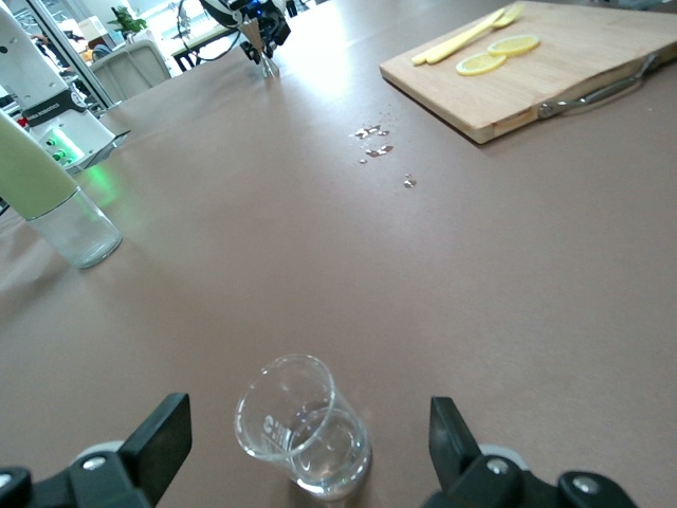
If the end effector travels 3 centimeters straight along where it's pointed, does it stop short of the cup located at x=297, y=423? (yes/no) yes
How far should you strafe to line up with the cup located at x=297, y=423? left: 1.3 centimeters
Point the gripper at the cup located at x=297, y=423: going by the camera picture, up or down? down
